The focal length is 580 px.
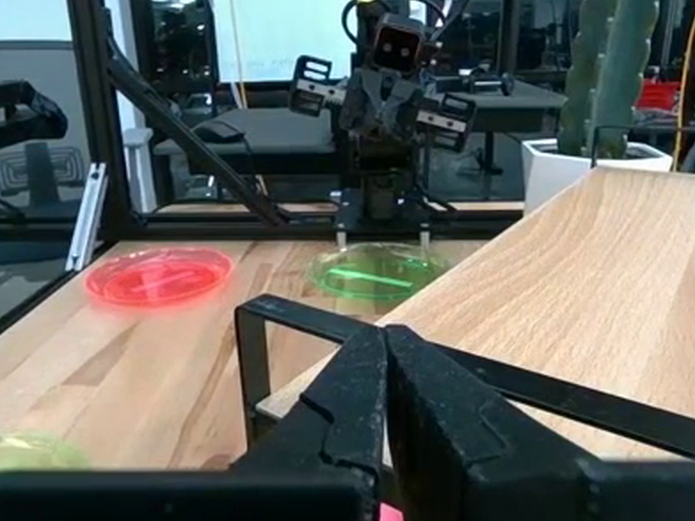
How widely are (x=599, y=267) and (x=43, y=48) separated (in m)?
2.233

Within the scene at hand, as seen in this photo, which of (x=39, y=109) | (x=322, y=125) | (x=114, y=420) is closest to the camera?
(x=114, y=420)

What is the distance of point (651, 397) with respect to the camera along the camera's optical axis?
0.174m

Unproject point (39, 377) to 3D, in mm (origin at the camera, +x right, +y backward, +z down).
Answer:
(-250, -461, 96)

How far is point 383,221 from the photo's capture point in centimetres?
75.9

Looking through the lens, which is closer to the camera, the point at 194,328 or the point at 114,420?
the point at 114,420

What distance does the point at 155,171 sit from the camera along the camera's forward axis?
94.5cm

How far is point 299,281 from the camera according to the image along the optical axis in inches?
25.25

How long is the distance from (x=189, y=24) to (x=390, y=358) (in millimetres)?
3866

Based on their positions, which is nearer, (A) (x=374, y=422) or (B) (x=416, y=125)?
(A) (x=374, y=422)

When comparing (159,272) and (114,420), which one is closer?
(114,420)

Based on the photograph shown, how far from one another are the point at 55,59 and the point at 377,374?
2321 mm

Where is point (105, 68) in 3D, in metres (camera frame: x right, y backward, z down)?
(-0.301, -0.703, -0.239)

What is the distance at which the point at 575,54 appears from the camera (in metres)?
0.556

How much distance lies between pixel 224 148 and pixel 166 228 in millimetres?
352

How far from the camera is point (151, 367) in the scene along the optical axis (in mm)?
474

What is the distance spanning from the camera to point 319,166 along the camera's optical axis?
109.4 centimetres

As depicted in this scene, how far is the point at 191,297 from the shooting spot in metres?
0.601

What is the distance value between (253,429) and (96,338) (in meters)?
0.411

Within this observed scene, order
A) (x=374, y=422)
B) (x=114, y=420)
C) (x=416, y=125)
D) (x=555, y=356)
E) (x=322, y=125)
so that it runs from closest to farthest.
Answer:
(x=374, y=422), (x=555, y=356), (x=114, y=420), (x=416, y=125), (x=322, y=125)

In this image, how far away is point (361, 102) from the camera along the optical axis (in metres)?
0.556

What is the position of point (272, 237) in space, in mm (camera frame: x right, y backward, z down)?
(-101, -774, -31)

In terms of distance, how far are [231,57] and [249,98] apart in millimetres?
250
